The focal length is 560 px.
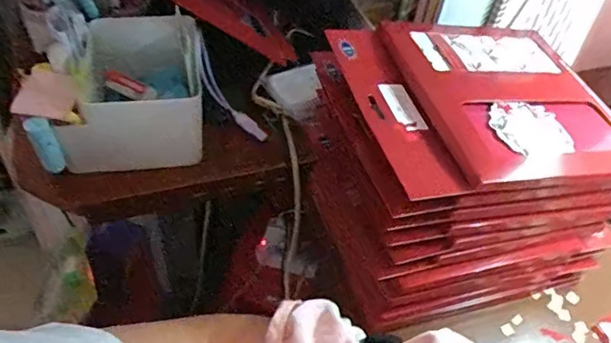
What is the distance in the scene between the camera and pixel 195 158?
2.090 feet

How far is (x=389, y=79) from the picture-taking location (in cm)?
47.1

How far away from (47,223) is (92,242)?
0.104 m

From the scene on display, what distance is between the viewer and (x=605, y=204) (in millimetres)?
488

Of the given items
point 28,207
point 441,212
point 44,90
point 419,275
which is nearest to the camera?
point 441,212

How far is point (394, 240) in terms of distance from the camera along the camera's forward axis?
0.434 metres

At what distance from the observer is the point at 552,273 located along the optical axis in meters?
0.537

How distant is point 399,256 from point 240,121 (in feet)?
0.916

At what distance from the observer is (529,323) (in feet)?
1.762

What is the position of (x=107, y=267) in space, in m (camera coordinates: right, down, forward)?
(-0.432, 0.209, 1.217)

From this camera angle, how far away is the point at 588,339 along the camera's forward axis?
1.738ft

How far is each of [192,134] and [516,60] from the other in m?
0.331

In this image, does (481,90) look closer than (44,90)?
Yes

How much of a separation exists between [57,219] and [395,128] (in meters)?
1.010

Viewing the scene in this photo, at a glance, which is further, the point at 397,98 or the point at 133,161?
the point at 133,161

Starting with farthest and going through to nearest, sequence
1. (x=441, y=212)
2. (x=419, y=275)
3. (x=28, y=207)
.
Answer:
(x=28, y=207) → (x=419, y=275) → (x=441, y=212)

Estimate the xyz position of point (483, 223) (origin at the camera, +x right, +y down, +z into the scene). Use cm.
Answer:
(14.4, 4.2, 44.9)

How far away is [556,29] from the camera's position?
0.683 meters

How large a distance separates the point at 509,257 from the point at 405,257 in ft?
0.361

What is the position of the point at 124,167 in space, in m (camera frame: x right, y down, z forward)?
(-0.194, -0.004, 0.597)

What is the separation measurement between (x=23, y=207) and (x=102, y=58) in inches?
28.61

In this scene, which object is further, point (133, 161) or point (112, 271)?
point (112, 271)

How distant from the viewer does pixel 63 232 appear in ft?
4.067
